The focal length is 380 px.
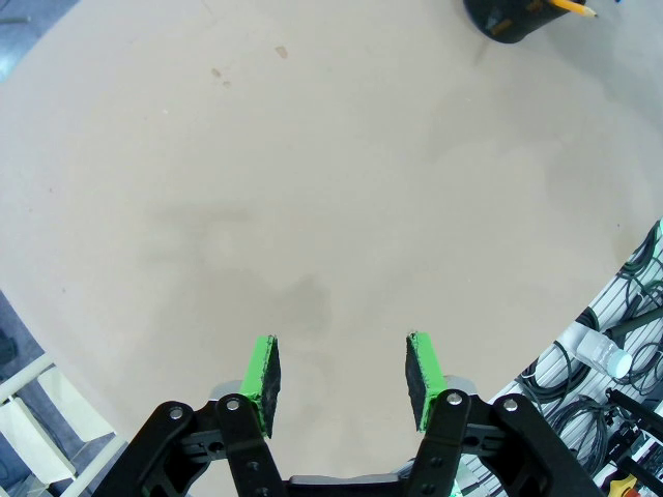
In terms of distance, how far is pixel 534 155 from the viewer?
32.8cm

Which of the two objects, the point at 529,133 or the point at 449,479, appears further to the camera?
the point at 529,133

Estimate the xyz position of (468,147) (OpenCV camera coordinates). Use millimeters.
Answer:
(126, -98, 319)

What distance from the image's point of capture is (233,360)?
0.330m

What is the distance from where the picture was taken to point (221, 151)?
295 millimetres

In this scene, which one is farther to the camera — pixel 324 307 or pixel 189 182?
pixel 324 307

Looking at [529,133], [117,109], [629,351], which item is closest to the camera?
[117,109]

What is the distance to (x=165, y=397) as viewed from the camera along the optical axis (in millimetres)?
329

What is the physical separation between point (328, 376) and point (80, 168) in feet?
0.994

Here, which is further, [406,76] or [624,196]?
[624,196]

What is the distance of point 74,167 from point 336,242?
0.251 metres

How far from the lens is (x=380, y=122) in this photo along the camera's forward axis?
1.005 feet

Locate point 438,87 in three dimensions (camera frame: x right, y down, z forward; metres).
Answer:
(0.097, -0.150, 0.306)

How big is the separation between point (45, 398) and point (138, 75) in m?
1.427

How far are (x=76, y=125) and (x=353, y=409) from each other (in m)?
0.382

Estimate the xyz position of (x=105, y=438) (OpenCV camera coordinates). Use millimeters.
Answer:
(-859, 701, 1121)

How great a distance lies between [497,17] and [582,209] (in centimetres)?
22.2

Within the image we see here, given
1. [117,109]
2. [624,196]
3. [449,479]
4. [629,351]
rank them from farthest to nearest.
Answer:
[629,351], [624,196], [117,109], [449,479]

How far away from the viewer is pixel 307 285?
0.325m

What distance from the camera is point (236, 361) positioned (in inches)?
12.99

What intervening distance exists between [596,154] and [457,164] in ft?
0.611

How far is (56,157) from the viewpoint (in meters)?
0.274

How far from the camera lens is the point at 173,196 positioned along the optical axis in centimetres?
29.7
